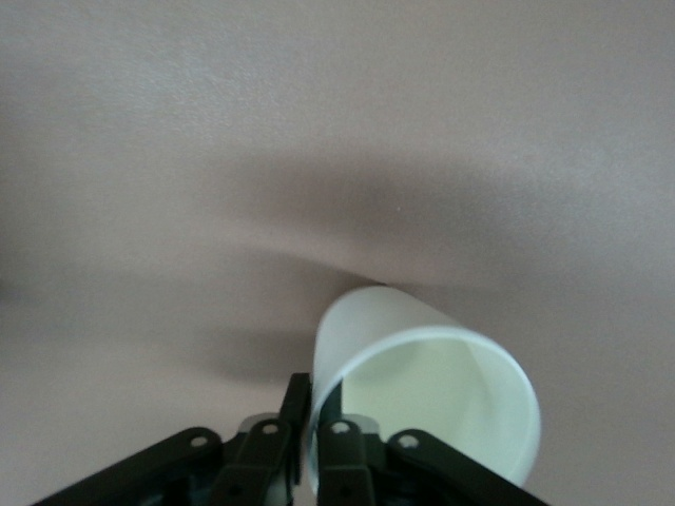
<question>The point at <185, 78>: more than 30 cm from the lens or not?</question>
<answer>No</answer>
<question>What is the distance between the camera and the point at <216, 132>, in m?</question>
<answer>0.182</answer>
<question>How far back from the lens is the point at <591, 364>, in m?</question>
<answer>0.234</answer>
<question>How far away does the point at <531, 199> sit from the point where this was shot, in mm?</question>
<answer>204</answer>
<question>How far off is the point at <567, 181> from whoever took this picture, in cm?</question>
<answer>20.3</answer>
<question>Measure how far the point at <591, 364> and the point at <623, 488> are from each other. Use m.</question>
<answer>0.100</answer>
